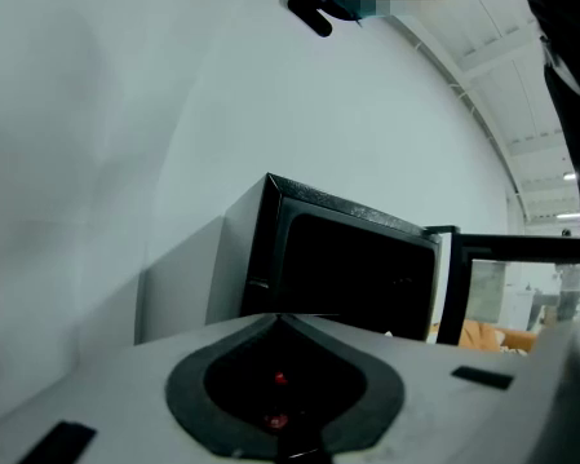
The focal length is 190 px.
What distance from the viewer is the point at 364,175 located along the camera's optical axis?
29.16 inches

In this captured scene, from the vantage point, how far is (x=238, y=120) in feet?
1.595

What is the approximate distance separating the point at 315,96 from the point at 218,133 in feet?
1.315

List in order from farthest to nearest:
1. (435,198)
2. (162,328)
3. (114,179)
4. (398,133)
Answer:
1. (435,198)
2. (398,133)
3. (162,328)
4. (114,179)

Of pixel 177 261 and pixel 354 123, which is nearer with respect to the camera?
pixel 177 261

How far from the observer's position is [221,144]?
0.469m

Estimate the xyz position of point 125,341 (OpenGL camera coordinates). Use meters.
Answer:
(-0.383, -0.275, -0.347)

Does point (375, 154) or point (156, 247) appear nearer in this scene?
point (156, 247)

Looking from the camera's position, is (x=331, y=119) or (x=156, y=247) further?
(x=331, y=119)

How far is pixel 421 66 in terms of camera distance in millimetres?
1077

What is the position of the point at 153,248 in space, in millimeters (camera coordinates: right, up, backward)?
(-320, -45, -397)

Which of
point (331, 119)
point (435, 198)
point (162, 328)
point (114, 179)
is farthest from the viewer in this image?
point (435, 198)

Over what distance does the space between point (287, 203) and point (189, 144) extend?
15.56 inches

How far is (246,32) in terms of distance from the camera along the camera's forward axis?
46.7 centimetres

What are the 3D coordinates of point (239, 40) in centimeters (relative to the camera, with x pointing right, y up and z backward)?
(-15.8, 63.5, -46.0)

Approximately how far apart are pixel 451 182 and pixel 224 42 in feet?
5.322

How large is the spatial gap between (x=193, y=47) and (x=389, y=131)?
88.3 centimetres

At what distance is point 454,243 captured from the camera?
303mm

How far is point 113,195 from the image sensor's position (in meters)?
0.327

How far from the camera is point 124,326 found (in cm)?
34.8

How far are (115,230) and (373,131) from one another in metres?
0.980

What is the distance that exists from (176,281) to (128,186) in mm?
250

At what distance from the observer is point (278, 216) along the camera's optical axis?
0.186 m
